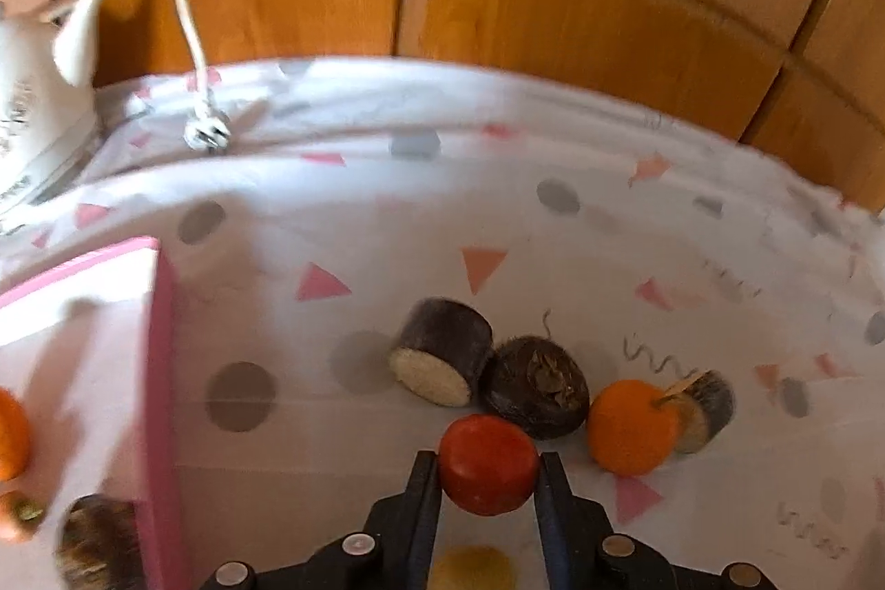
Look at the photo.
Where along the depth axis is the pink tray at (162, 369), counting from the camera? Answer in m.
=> about 0.132 metres
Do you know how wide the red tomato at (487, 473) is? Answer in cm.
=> about 2.8 centimetres
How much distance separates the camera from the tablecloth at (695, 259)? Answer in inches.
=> about 10.6 inches
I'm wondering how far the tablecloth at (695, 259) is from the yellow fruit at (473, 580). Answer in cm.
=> about 25.5 centimetres
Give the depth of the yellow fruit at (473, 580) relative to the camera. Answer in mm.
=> about 116 millimetres
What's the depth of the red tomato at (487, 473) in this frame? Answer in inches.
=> about 4.1 inches
